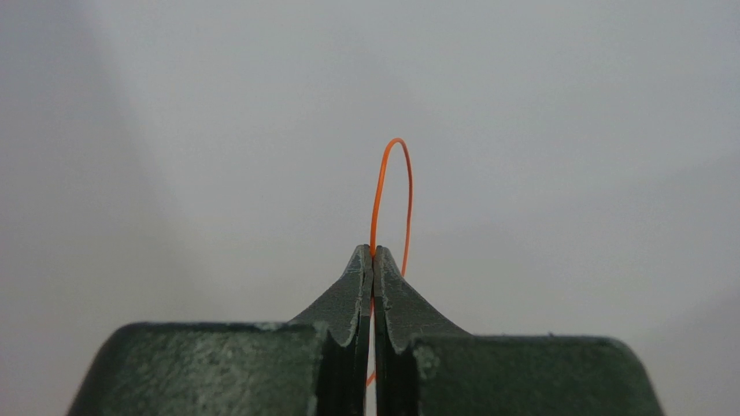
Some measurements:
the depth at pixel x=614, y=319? 36.7 cm.
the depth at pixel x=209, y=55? 29.5 cm.
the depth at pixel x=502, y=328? 36.3 cm.
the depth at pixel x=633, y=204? 34.0 cm.
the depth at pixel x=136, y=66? 29.5 cm.
